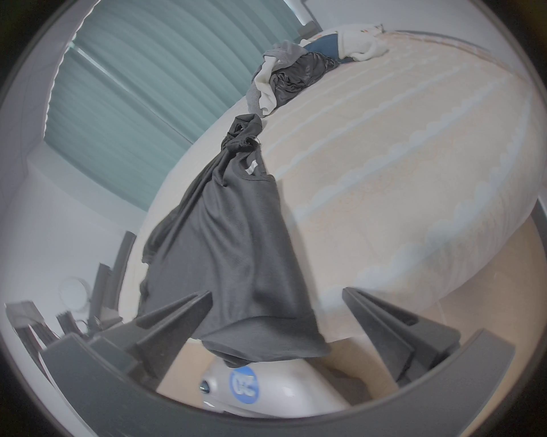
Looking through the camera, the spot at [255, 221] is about 149 millimeters away.
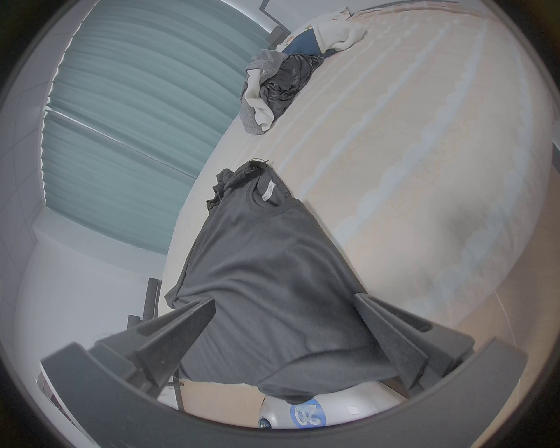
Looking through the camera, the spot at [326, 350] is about 84 millimeters away.
